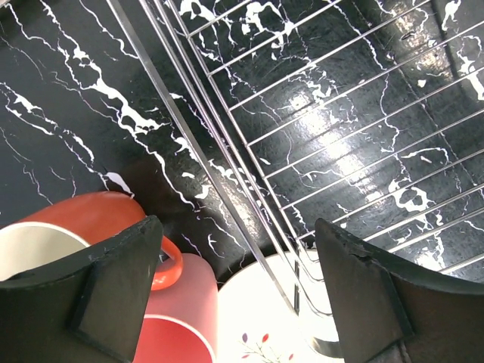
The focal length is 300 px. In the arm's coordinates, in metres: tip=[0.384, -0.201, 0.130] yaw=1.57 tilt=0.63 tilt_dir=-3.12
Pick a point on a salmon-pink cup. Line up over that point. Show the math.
Salmon-pink cup: pixel (178, 318)
Going straight down, the gripper lands at: (242, 175)
Error right in the image ≈ -0.037 m
Error up in the image ≈ -0.069 m
Image right, in the arm's axes = (cos(yaw), sin(yaw)) = (cos(1.57), sin(1.57)) = (0.001, 1.000)
Image up, in the arm's axes = (-sin(yaw), cos(yaw)) = (-1.000, 0.001)
Move = error right × image right + error up × image up = -0.037 × (0.001, 1.000) + (-0.069) × (-1.000, 0.001) = (0.069, -0.037) m
Target = tip + move = (0.384, -0.201) + (0.069, -0.037) = (0.453, -0.238) m
Length of the move = √(0.069² + (-0.037)²) = 0.078 m
Already lined up (within 0.02 m)? 0.078 ≥ 0.02, so no
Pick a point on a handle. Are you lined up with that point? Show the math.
Handle: pixel (176, 268)
Going straight down, the gripper lands at: (242, 175)
Error right in the image ≈ -0.043 m
Error up in the image ≈ -0.050 m
Image right, in the arm's axes = (cos(yaw), sin(yaw)) = (cos(1.57), sin(1.57)) = (0.001, 1.000)
Image up, in the arm's axes = (-sin(yaw), cos(yaw)) = (-1.000, 0.001)
Move = error right × image right + error up × image up = -0.043 × (0.001, 1.000) + (-0.050) × (-1.000, 0.001) = (0.050, -0.043) m
Target = tip + move = (0.384, -0.201) + (0.050, -0.043) = (0.434, -0.244) m
Length of the move = √(0.050² + (-0.043)²) = 0.066 m
Lined up (within 0.02 m)? 0.066 ≥ 0.02, so no
